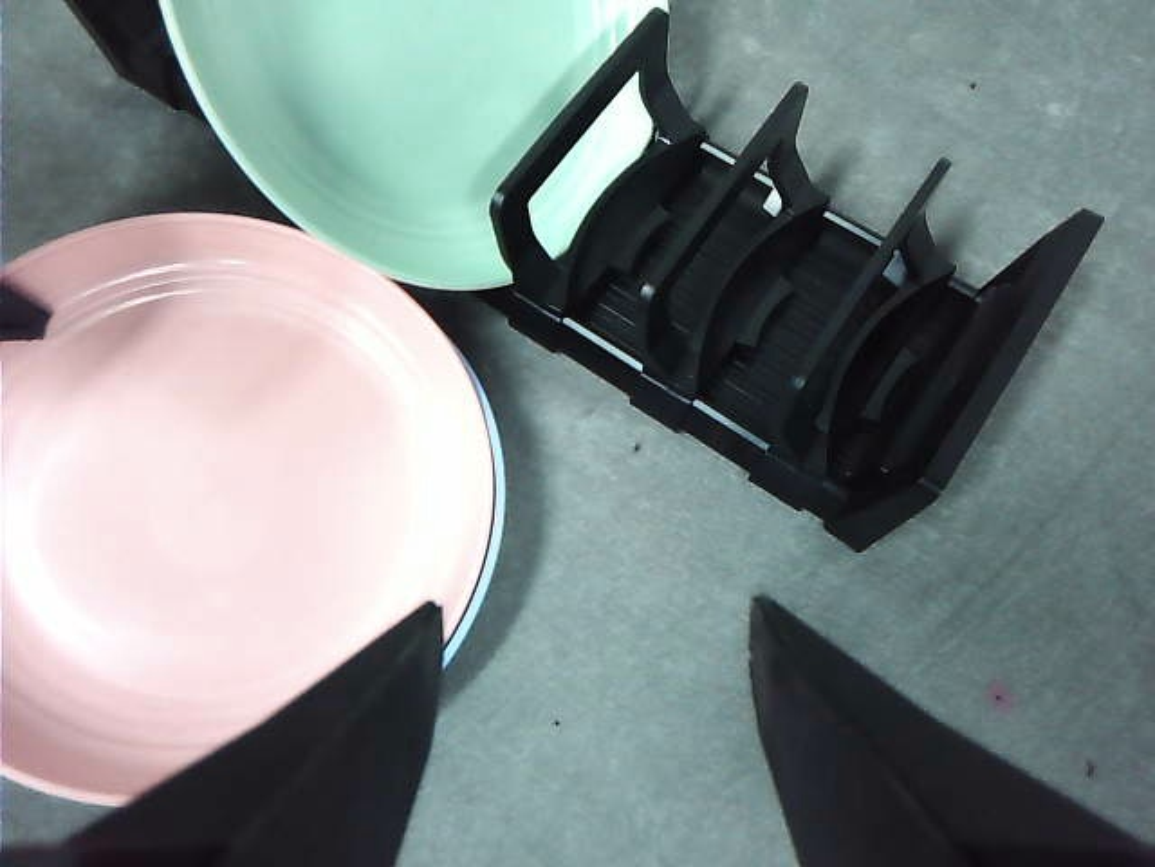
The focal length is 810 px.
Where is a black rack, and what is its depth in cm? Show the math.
Location: (820, 347)
Opposite edges: (549, 126), (998, 395)
Apparent size = sqrt((998 - 549)^2 + (395 - 126)^2) = 523 px
Physical size: about 17.2 cm
Depth = focal length * physical size / apparent size = 810 * 17.2 / 523 = 26.6 cm
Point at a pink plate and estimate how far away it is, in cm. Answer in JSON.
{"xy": [246, 468], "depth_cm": 31.6}
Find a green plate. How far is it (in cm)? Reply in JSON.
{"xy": [379, 116], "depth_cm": 30.1}
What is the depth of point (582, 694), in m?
0.295
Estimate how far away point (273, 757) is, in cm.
8.0
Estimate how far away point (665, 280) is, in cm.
26.6
